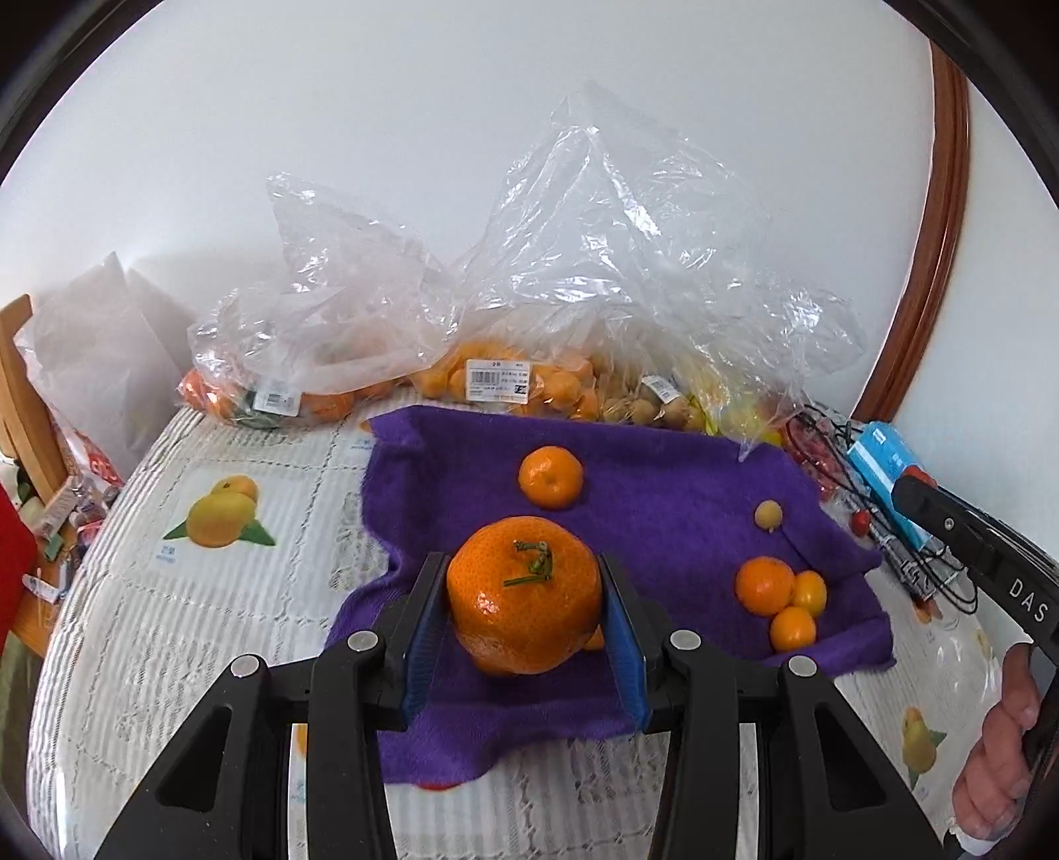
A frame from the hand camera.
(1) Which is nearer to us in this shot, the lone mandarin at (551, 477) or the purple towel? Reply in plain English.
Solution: The lone mandarin, by the look of it.
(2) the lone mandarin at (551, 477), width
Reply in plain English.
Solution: Roughly 4.0 centimetres.
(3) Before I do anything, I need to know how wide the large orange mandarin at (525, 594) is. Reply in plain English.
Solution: Just about 3.9 centimetres.
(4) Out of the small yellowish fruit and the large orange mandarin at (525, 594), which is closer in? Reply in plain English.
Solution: That would be the large orange mandarin.
